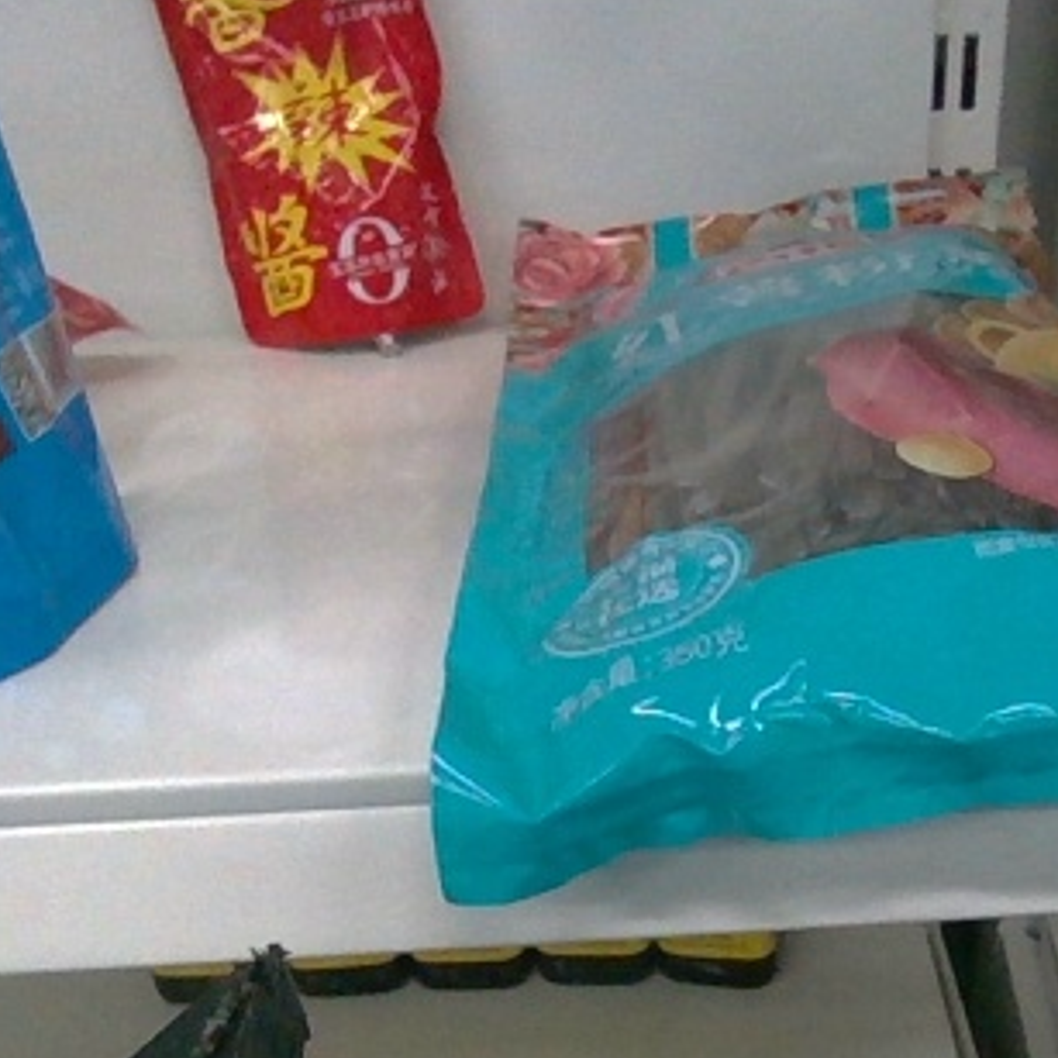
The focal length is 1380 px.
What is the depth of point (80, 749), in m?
0.275
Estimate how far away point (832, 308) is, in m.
0.385
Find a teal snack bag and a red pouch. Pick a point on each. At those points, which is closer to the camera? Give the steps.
Teal snack bag: pixel (983, 535), depth ≈ 25.8 cm
Red pouch: pixel (311, 122), depth ≈ 49.9 cm
Compare the depths: 25.8 < 49.9
Closer: teal snack bag
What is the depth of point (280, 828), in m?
0.260
